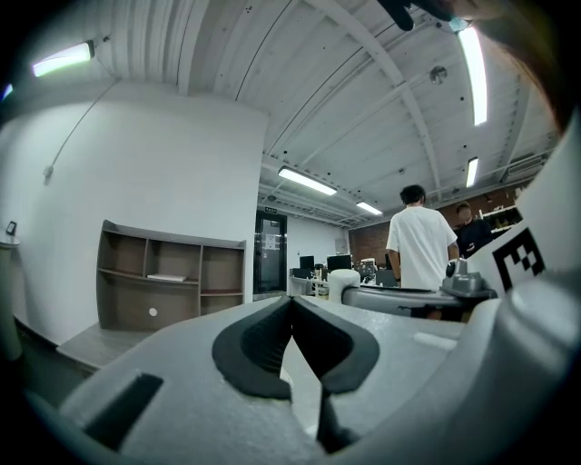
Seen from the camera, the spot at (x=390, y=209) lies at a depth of 437.6 cm.
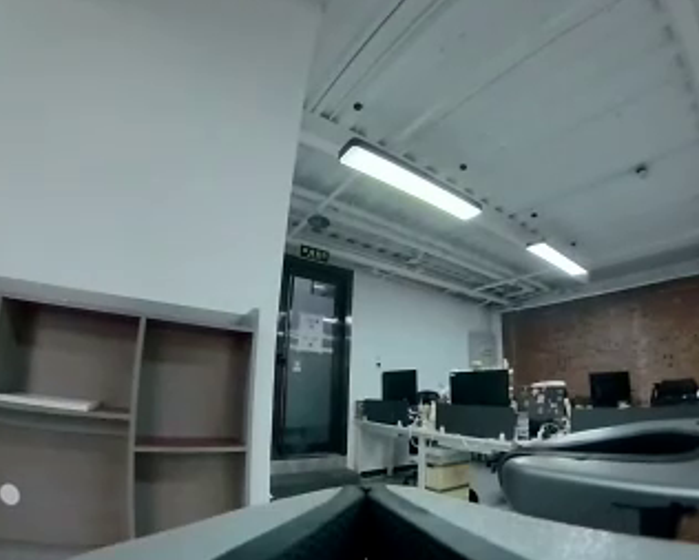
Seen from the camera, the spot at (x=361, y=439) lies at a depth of 390.2 cm.
